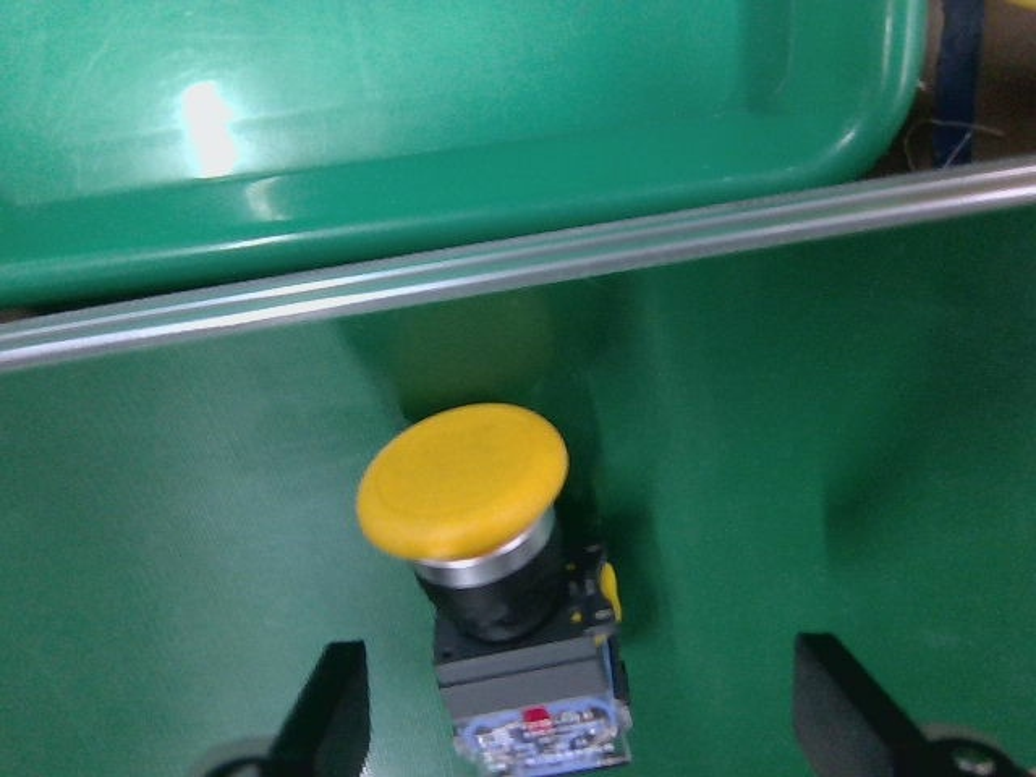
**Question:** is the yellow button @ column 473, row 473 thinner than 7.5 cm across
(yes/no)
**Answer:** yes

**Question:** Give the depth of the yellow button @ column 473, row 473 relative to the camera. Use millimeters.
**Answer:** 141

